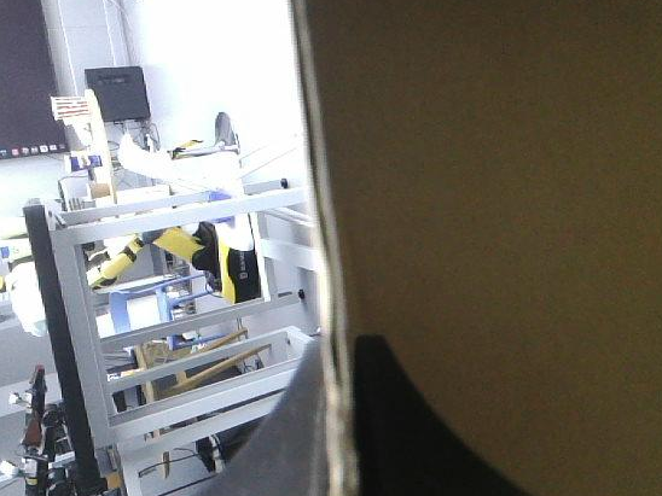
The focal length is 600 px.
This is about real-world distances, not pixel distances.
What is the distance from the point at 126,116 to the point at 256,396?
3.715 m

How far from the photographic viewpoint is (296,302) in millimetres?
3305

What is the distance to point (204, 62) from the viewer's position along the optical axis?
366.3 centimetres

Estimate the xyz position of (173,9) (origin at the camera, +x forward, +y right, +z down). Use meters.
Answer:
(3.997, -1.055, -1.607)

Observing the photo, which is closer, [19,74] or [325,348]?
[325,348]

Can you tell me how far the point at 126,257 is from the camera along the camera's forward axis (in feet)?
10.423

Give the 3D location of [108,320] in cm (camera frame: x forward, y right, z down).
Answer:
(399.8, -146.3, 47.5)

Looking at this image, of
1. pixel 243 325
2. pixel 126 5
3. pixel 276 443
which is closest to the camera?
pixel 276 443

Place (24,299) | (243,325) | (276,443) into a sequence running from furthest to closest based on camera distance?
(243,325) > (24,299) > (276,443)

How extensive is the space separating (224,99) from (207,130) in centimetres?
42.5

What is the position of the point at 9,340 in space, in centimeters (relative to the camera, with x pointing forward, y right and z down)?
(449.0, -235.3, 67.8)

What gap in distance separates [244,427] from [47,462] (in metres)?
0.765

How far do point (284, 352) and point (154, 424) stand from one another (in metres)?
1.461

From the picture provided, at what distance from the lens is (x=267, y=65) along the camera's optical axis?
2.890 metres

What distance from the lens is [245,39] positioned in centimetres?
306.3

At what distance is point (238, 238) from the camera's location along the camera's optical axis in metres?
3.092

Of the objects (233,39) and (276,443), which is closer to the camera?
(276,443)

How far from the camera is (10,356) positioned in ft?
14.768

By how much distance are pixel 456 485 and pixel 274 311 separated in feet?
11.673

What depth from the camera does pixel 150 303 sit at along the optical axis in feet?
14.164

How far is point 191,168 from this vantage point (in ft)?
8.963

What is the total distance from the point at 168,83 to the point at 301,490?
184.46 inches

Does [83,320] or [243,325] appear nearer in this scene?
[83,320]
